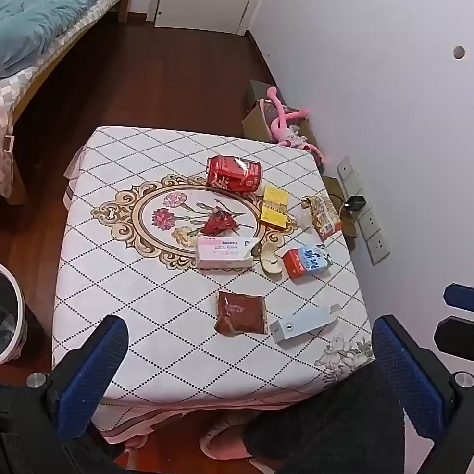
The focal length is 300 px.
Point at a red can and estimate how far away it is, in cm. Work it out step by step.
Pixel: (234, 174)
Opposite edges: (207, 168), (260, 180)
Apparent span = sqrt((260 - 207)**2 + (180 - 168)**2) = 54 px
Physical span ~ 10.9 cm
Distance from the camera = focal length * physical span / apparent span = 300 * 10.9 / 54 = 60.6 cm
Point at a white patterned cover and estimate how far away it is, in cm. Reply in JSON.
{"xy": [178, 367], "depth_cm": 39.2}
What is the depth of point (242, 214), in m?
0.588
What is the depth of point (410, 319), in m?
0.792
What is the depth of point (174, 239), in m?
0.508
